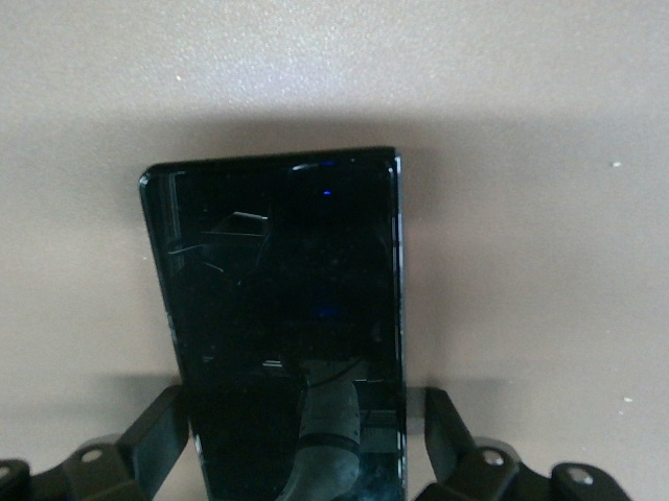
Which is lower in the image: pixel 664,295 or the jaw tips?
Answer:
the jaw tips
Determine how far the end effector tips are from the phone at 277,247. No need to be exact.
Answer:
approx. 8cm
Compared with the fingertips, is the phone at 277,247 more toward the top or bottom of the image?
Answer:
top
